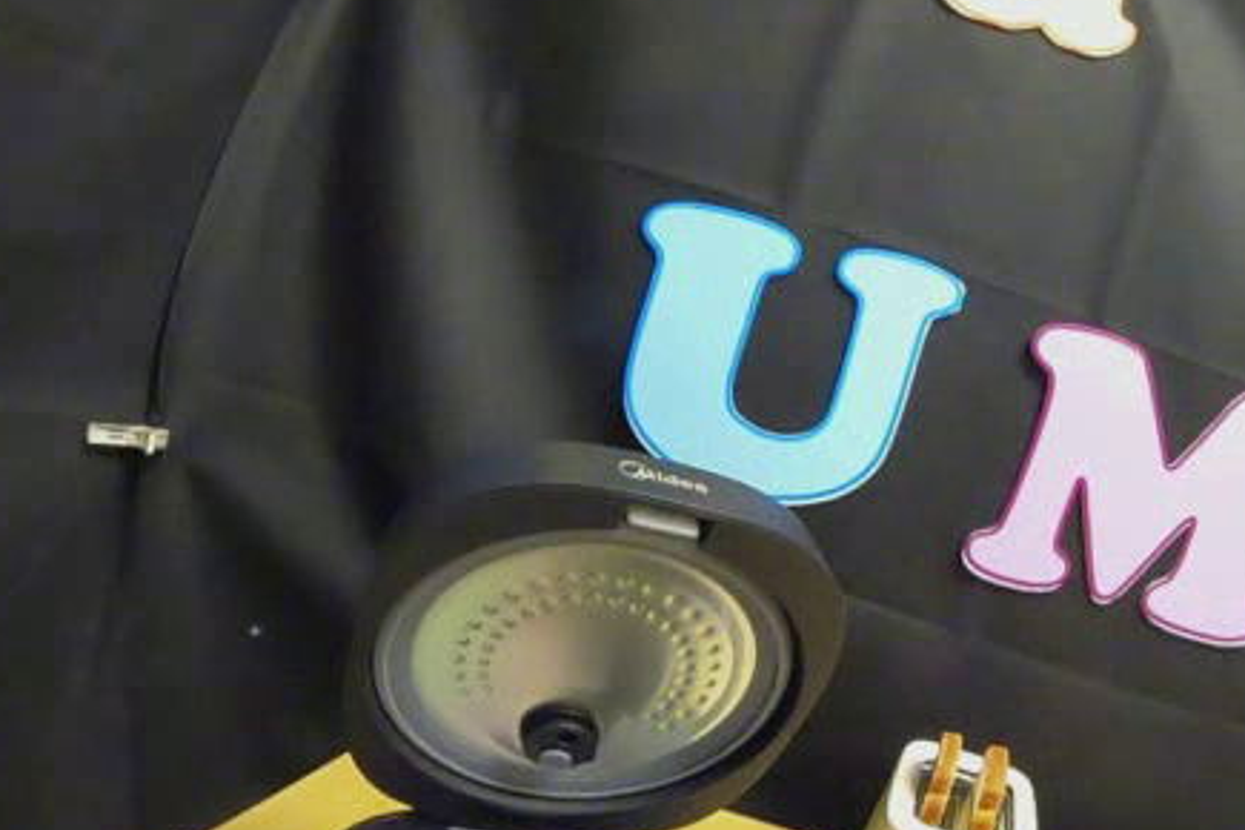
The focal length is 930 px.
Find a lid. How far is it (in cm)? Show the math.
Location: (599, 619)
Edge pixels: (360, 614), (832, 669)
Span in the image = sqrt((832 - 360)^2 + (669 - 614)^2) = 475 px
Real span ≈ 22.1 cm
Distance = focal length * real span / span in the image = 930 * 22.1 / 475 = 43.3 cm
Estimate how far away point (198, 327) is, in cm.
89.9
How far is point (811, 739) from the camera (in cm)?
94.2
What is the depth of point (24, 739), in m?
0.751
